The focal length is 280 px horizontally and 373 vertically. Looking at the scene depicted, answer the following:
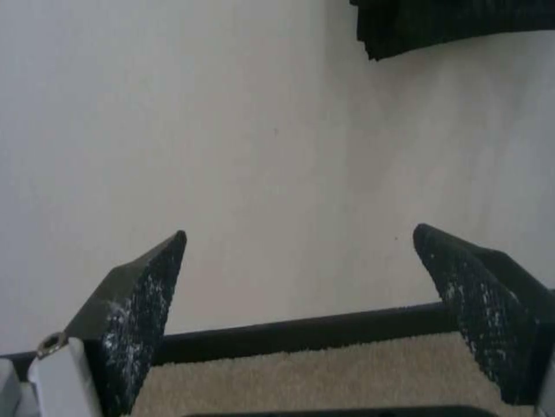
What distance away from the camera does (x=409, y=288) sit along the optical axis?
0.528 metres

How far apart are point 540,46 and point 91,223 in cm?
70.2

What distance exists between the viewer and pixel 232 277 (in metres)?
0.514

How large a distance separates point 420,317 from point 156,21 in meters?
0.587

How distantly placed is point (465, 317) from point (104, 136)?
46.0 centimetres

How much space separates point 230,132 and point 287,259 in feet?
0.641

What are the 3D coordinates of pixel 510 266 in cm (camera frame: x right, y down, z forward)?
(7.4, 1.3, 8.7)

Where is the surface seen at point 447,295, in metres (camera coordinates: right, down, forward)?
(0.065, 0.024, 0.105)

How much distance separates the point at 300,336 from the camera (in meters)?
0.548

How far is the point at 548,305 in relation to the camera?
0.243 feet

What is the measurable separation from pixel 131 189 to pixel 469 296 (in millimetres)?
462

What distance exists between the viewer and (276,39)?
0.374 meters

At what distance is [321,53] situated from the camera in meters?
0.382

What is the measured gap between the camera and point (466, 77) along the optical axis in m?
0.396

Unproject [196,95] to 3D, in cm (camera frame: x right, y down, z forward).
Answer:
(-11.5, -12.4, 39.8)

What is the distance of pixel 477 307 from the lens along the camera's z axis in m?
0.091

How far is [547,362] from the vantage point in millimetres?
73

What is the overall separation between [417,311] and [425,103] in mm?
303
